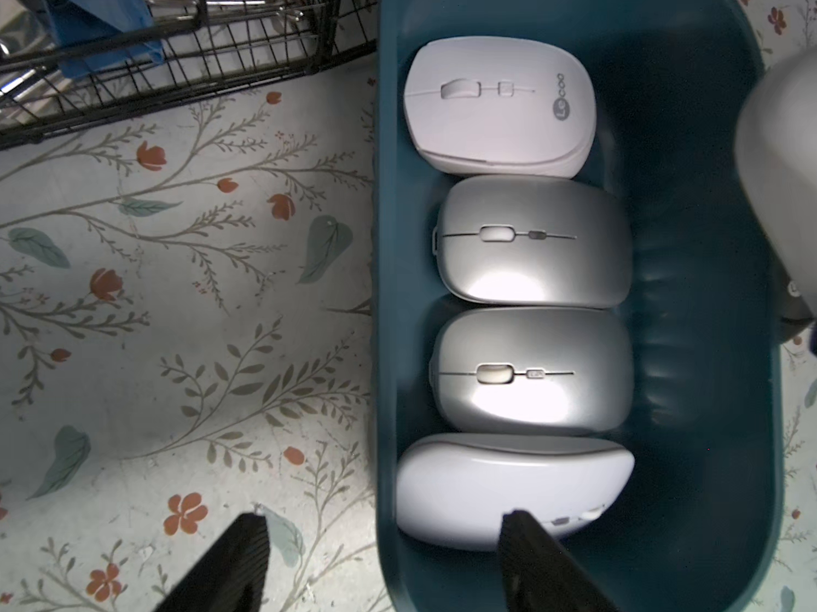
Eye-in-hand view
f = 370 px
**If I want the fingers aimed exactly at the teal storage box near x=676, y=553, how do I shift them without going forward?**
Right by 0.126 m and down by 0.063 m

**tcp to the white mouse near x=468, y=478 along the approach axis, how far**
0.043 m

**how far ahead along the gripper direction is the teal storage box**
0.034 m

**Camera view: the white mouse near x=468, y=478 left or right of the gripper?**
Right

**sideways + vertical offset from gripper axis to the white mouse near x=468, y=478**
Right by 0.036 m and down by 0.031 m

